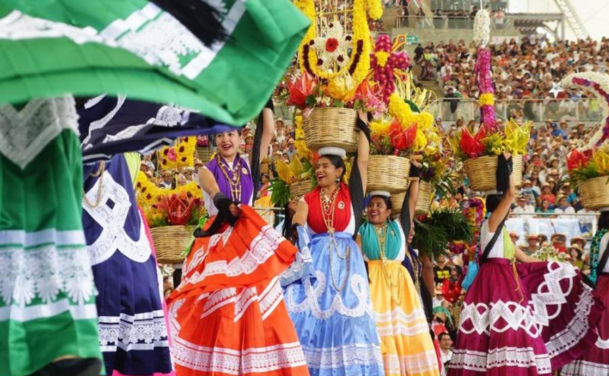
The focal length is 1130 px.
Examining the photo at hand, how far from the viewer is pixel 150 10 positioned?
132 inches

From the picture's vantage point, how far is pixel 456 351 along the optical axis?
29.1 feet

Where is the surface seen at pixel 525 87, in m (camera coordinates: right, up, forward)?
(4.49, 2.03, 22.88)

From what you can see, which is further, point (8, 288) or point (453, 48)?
point (453, 48)

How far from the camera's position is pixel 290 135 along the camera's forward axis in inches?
581

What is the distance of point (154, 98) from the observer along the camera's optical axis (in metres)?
3.11

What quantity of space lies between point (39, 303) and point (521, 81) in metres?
20.9

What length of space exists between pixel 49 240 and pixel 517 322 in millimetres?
5916

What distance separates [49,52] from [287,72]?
19.8 feet

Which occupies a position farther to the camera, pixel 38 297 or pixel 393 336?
pixel 393 336

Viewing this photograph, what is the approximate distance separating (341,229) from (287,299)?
0.62 metres

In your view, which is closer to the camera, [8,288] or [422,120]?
[8,288]

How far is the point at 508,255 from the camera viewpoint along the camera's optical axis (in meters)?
8.99

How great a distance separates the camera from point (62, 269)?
3217 mm

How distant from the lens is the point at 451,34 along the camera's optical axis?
89.0ft

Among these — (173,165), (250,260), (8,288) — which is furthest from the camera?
(173,165)

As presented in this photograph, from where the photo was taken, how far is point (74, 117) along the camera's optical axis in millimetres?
3366

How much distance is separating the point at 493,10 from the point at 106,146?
1144 inches

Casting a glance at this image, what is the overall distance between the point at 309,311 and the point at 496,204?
2188 mm

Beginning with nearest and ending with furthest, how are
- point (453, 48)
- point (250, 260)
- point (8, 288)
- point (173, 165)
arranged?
point (8, 288)
point (250, 260)
point (173, 165)
point (453, 48)

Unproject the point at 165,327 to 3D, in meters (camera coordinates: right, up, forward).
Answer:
(-0.72, -0.72, 5.80)

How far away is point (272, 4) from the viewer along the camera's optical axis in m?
3.48

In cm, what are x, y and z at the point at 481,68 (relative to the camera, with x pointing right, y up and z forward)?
(147, 100, 937)
